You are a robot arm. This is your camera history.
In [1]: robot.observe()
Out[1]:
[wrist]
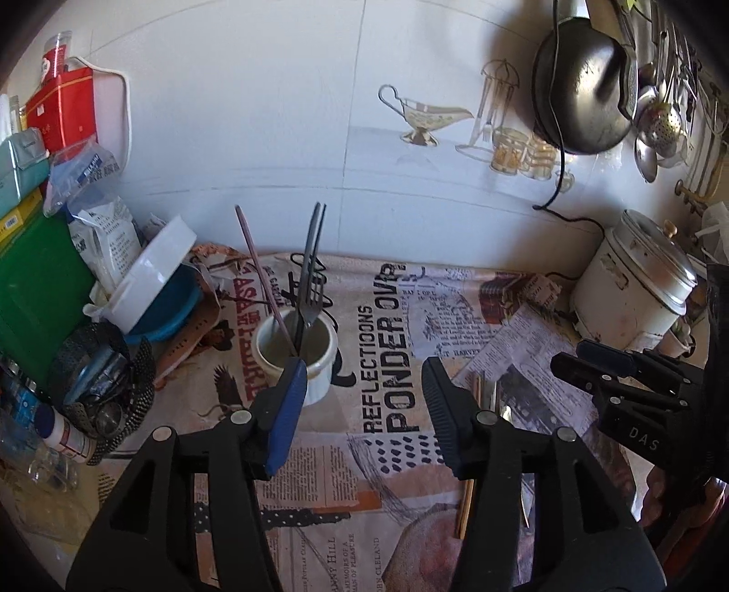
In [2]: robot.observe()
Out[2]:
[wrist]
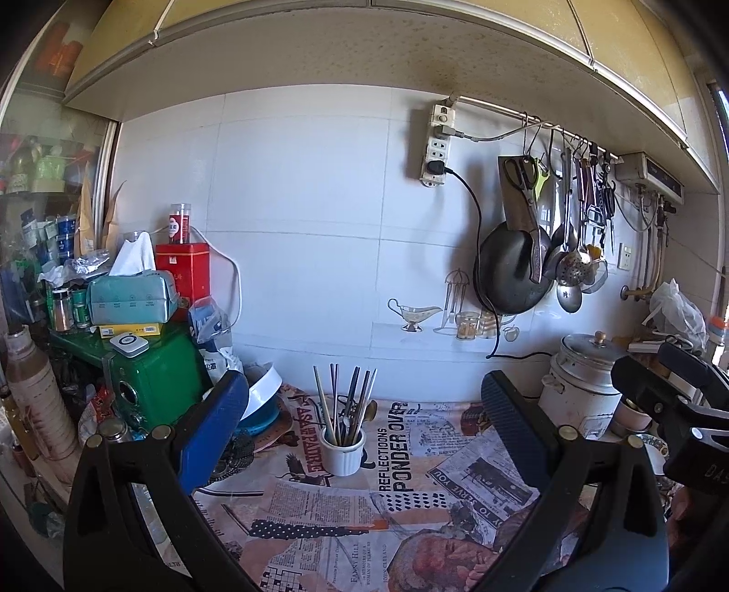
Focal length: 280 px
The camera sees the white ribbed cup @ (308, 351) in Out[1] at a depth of 317 millimeters.
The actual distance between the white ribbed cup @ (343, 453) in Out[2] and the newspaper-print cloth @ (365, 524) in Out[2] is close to 149 millimeters.
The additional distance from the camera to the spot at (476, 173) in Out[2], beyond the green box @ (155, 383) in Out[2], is 189 millimeters.
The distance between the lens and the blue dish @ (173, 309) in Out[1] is 333 millimeters.
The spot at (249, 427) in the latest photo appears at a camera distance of 532 millimeters.
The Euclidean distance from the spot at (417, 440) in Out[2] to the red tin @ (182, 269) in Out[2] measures 701 millimeters.
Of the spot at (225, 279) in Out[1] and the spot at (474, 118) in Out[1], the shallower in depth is the spot at (474, 118) in Out[1].
